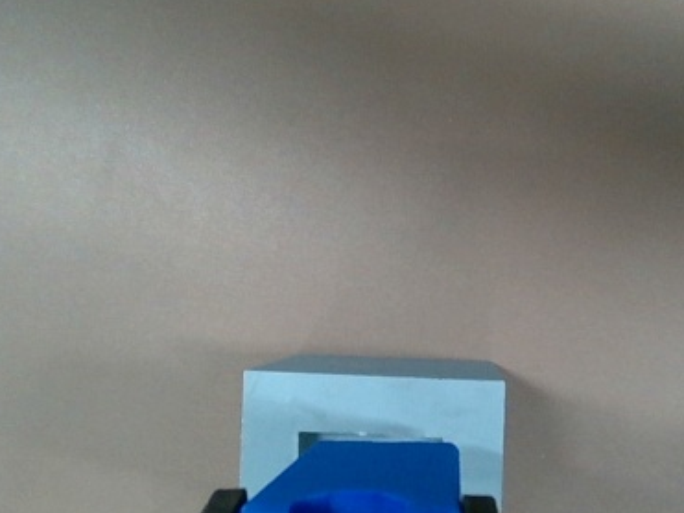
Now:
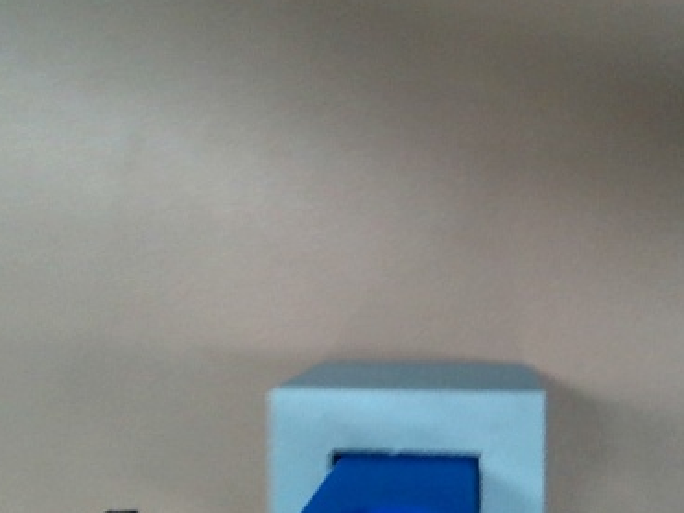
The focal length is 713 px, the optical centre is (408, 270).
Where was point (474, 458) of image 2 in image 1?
[433, 445]
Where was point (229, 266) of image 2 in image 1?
[203, 267]
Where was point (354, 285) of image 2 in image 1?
[324, 286]
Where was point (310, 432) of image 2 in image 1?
[280, 415]
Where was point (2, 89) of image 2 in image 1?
out of view
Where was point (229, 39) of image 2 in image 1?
[208, 51]
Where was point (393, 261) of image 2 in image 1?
[362, 264]
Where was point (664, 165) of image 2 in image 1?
[620, 175]
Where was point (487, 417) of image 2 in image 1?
[446, 406]
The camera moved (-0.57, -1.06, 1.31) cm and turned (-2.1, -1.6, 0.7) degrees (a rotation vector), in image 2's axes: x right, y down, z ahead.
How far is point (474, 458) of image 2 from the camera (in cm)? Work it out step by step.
Same point in image 1: (433, 445)
Lens distortion: small
Corrected for the turn = (433, 445) rotated by (2.1, 1.6, -0.7) degrees = (455, 417)
Parallax in y = 417 - 458 = -41 px
Pixels from centre = 417 - 270 = 147 px
Depth = (focal length * move down - pixels from centre * move ahead) / parallax = (713 * (-1.06) - 147 * 1.31) / (-41) = (-755.78 - 192.57) / (-41) = -948.35 / (-41) = 23.1 cm
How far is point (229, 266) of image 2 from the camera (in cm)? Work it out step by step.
Same point in image 1: (203, 267)
Lens distortion: small
Corrected for the turn = (203, 267) rotated by (2.1, 1.6, -0.7) degrees = (224, 243)
Parallax in y = 243 - 266 = -23 px
Pixels from centre = 243 - 270 = -27 px
Depth = (focal length * move down - pixels from centre * move ahead) / parallax = (713 * (-1.06) - (-27) * 1.31) / (-23) = (-755.78 - (-35.37)) / (-23) = -720.41 / (-23) = 31.3 cm
